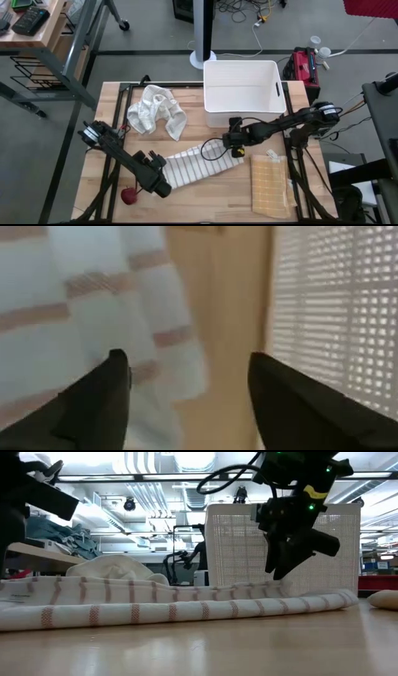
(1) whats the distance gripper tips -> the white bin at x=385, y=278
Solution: 6.9 cm
